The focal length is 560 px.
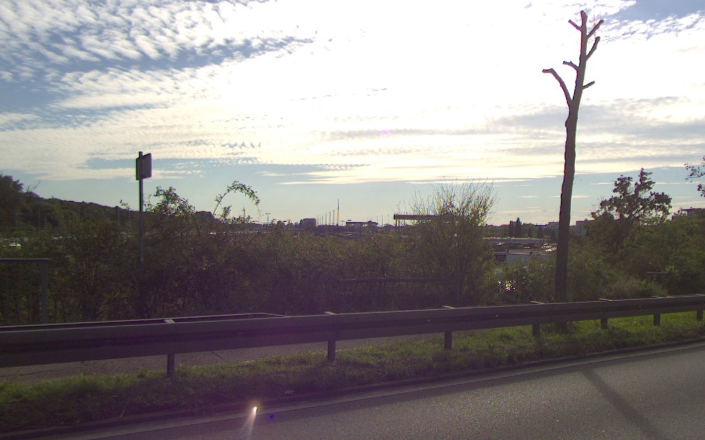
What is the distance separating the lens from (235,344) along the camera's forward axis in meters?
5.67

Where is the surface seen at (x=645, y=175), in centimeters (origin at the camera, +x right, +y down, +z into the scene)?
(1869, -269, 3653)

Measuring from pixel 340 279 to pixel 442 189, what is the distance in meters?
4.04

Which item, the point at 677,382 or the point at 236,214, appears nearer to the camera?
the point at 677,382

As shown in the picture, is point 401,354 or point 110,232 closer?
point 401,354

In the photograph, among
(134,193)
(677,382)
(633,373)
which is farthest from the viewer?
(134,193)

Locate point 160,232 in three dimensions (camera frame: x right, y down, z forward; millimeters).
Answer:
(-3273, 213, 9477)

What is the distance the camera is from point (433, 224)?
43.8 ft

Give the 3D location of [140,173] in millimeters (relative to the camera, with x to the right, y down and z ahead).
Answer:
(-3105, -654, 8193)

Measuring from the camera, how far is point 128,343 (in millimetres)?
5225

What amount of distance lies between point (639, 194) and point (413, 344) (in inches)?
1285

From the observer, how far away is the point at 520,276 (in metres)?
15.1

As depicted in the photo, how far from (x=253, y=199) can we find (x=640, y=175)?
32456 millimetres

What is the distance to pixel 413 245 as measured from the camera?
13096 mm

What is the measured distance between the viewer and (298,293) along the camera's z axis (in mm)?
9680

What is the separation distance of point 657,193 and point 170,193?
33780 millimetres

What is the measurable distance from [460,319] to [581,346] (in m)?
2.24

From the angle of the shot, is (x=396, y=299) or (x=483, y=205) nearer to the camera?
(x=396, y=299)

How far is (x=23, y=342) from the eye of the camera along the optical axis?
4.80m

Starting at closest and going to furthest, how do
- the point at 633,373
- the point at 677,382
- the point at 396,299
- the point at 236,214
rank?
the point at 677,382 < the point at 633,373 < the point at 236,214 < the point at 396,299

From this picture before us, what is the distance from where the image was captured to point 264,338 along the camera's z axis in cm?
600

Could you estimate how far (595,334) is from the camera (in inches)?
364

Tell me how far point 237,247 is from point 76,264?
2973mm
